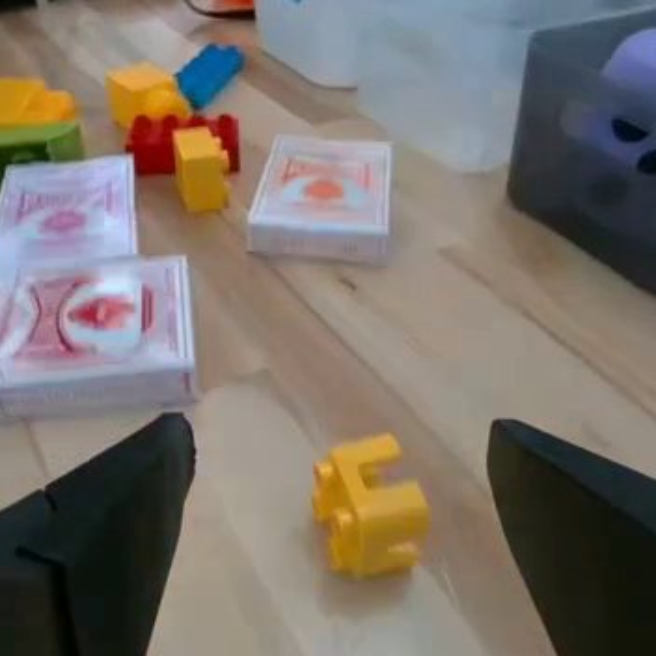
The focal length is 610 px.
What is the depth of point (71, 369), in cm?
21.1
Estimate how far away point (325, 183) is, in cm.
30.9
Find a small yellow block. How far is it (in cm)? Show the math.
Location: (377, 515)
Edges: (348, 444), (392, 571)
Size in the image = √((392 − 348)² + (571 − 444)²) = 134 px
Actual size ≈ 3.8 cm
Depth = focal length × actual size / size in the image = 610 × 3.8 / 134 = 17.3 cm
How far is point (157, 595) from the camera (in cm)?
9.0
